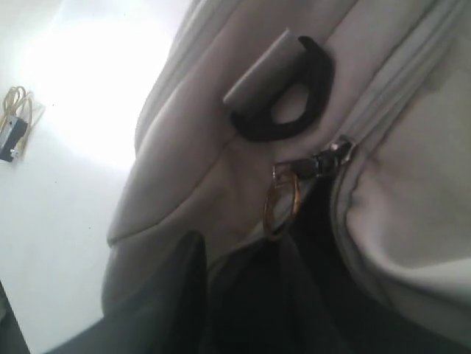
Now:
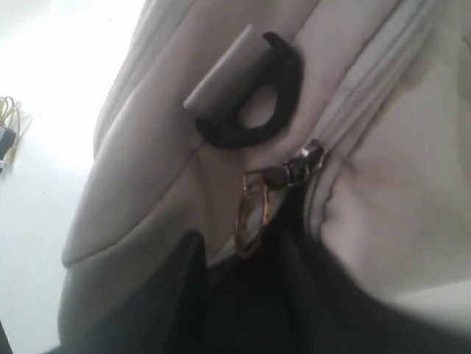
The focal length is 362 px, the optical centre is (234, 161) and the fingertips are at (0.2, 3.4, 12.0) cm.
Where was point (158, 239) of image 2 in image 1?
[194, 222]
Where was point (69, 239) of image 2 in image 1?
[116, 218]
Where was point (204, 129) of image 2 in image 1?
[239, 123]
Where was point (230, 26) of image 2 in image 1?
[269, 28]
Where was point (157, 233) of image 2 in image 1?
[193, 216]
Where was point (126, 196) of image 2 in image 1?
[168, 181]
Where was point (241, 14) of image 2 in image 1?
[281, 17]
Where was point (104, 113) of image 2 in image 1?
[148, 106]
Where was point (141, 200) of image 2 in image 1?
[180, 186]
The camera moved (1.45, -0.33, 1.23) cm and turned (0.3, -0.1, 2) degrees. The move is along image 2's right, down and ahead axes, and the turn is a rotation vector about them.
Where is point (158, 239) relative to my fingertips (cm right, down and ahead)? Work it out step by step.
In image 1: (194, 222)
Lens distortion: small
Without the rotation = (194, 222) rotated by (-0.3, 0.1, -2) degrees = (197, 225)
Parallax in x = 197 − 158 = 39 px
Pixels from centre = 197 − 234 = -37 px
Depth = (focal length × move right − pixels from centre × move ahead) / parallax = (362 × 1.45 − (-37) × 1.23) / 39 = (524.9 − (-45.51)) / 39 = 570.41 / 39 = 14.6 cm
Right of the camera = (x − centre x) × depth / focal length = (158 − 234) × 14.6 / 362 = -3.1 cm
Down from the camera = (y − centre y) × depth / focal length = (239 − 161) × 14.6 / 362 = 3.1 cm
From the fingertips = (right, down, depth) − fingertips = (-3.1, 3.1, 14.6) − (0.2, 3.4, 12.0) = (-3.3, -0.3, 2.6) cm
Between the fingers? no
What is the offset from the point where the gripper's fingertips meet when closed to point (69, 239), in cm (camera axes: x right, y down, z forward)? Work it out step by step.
In image 1: (116, 218)
Lens distortion: small
Without the rotation = (116, 218) rotated by (-0.3, 0.1, -2) degrees = (119, 224)
Parallax in x = 119 − 69 = 50 px
Pixels from centre = 119 − 234 = -115 px
Depth = (focal length × move right − pixels from centre × move ahead) / parallax = (362 × 1.45 − (-115) × 1.23) / 50 = (524.9 − (-141.45)) / 50 = 666.35 / 50 = 13.3 cm
Right of the camera = (x − centre x) × depth / focal length = (69 − 234) × 13.3 / 362 = -6.1 cm
Down from the camera = (y − centre y) × depth / focal length = (239 − 161) × 13.3 / 362 = 2.9 cm
From the fingertips = (right, down, depth) − fingertips = (-6.1, 2.9, 13.3) − (0.2, 3.4, 12.0) = (-6.3, -0.5, 1.3) cm
Between the fingers? no
